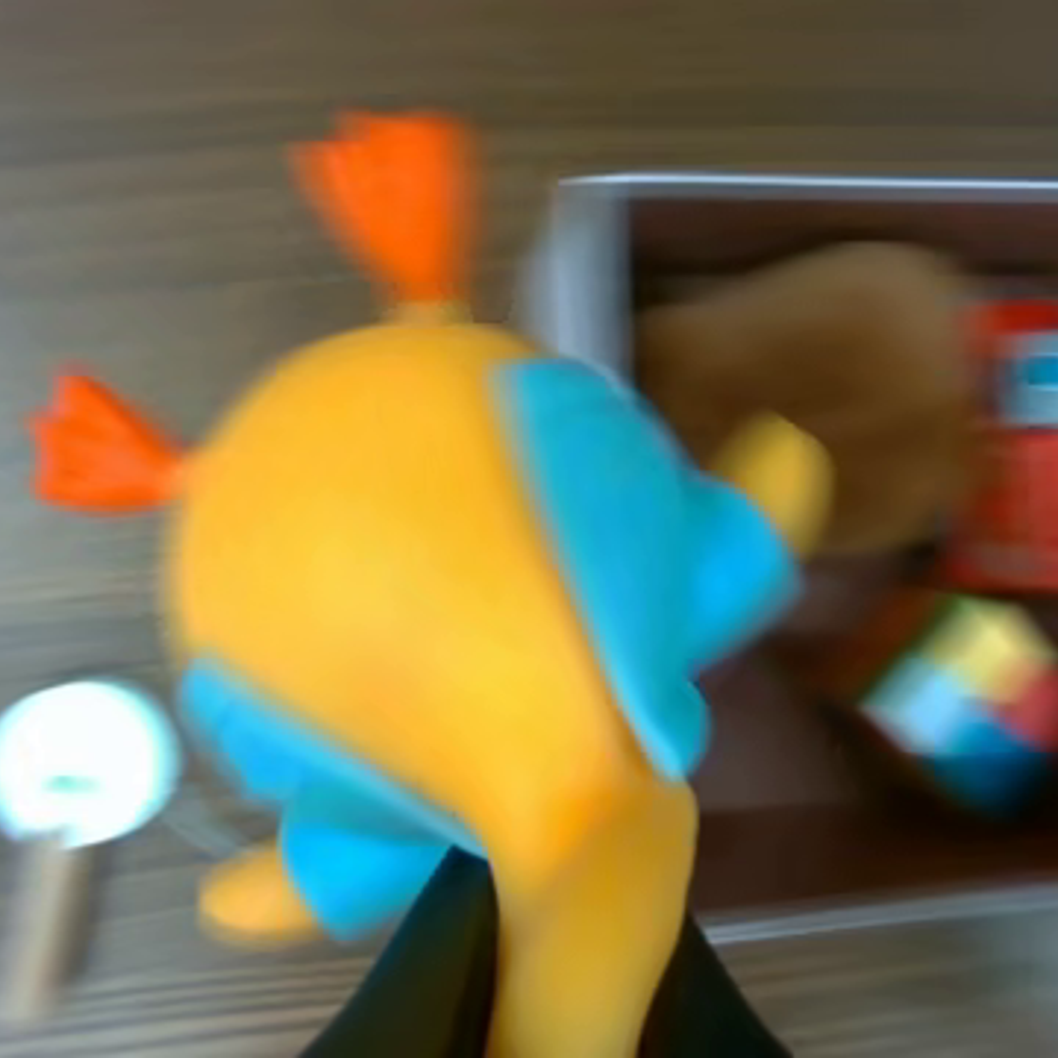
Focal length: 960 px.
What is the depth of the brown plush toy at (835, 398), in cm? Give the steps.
Actual span ≈ 8.9 cm
Edge pixels: (657, 403), (972, 395)
Span in the image = √((972 - 657)² + (403 - 395)²) = 315 px
Depth = focal length · actual span / span in the image = 960 · 8.9 / 315 = 27.1 cm
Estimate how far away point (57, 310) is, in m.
0.300
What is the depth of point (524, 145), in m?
0.322
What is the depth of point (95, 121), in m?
0.301
